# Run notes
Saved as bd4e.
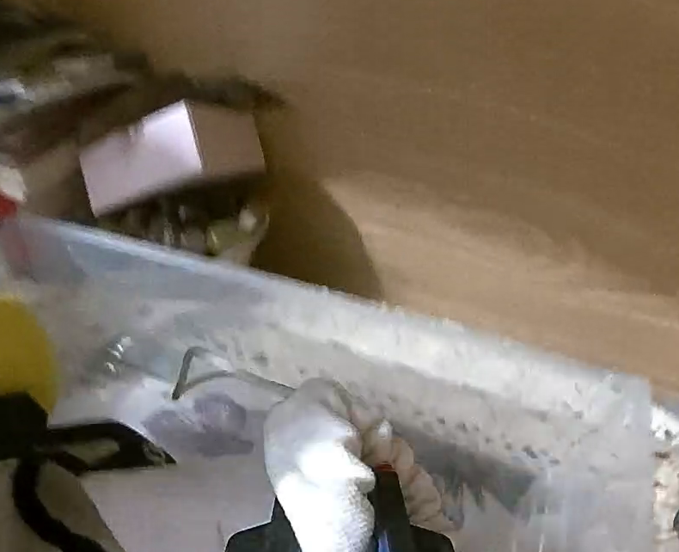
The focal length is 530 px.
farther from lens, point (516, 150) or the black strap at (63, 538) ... point (516, 150)
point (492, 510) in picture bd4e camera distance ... 187 millimeters
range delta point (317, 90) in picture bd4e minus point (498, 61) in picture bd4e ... 41 millimeters
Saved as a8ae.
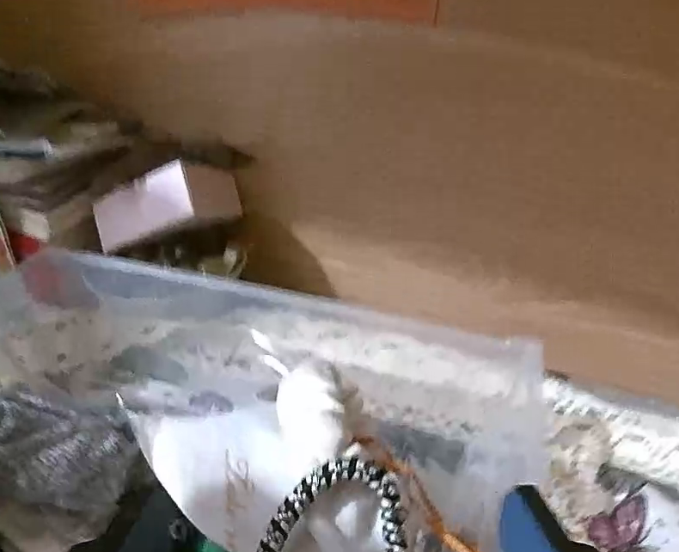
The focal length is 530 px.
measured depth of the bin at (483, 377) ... 223 millimeters
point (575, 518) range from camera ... 211 millimeters
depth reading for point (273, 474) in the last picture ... 170 millimeters
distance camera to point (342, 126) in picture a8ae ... 327 millimeters
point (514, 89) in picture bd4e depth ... 237 millimeters
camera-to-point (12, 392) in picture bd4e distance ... 128 millimeters
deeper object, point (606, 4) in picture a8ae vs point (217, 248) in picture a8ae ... point (217, 248) in picture a8ae
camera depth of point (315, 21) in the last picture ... 301 millimeters
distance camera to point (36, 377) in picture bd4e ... 137 millimeters
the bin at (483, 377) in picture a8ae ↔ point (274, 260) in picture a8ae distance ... 200 millimeters
